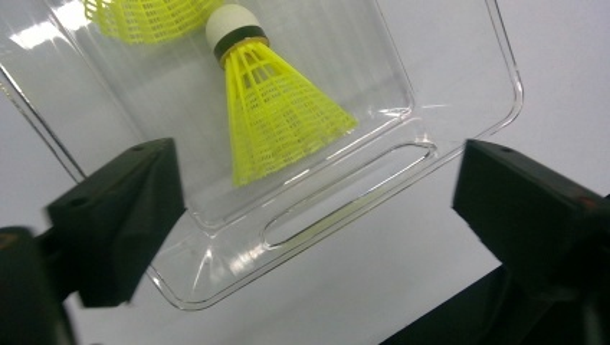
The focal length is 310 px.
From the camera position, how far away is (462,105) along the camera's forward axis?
0.675 ft

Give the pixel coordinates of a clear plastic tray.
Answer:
(461, 140)

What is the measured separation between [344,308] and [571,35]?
0.805 feet

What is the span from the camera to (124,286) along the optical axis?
6.5 cm

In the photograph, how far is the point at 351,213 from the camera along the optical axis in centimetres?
20.3

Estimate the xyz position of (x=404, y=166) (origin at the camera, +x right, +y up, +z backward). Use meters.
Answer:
(0.065, 0.004, -0.205)

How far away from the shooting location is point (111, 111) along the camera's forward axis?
0.529 ft

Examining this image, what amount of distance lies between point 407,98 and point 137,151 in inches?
6.39

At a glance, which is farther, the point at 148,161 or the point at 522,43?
the point at 522,43

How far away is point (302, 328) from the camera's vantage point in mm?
213

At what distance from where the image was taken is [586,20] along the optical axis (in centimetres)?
21.4

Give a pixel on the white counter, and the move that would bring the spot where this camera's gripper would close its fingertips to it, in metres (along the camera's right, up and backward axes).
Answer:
[553,65], offset (0.167, 0.070, -0.107)

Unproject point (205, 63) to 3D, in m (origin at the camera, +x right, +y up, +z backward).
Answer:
(-0.054, 0.058, -0.167)

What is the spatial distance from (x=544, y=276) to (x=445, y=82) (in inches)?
6.22

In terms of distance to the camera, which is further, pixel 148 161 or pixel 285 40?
pixel 285 40

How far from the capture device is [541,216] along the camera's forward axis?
0.07m

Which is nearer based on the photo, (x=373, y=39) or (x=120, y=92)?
(x=120, y=92)

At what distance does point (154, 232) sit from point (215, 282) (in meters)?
0.13

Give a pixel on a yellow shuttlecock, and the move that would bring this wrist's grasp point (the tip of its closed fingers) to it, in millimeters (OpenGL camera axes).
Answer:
(276, 114), offset (-17, 22, -33)

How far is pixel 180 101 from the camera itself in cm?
16.8
